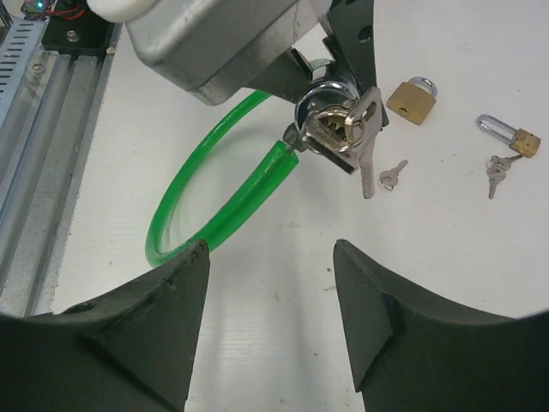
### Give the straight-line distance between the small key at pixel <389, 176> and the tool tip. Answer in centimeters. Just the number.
24.7

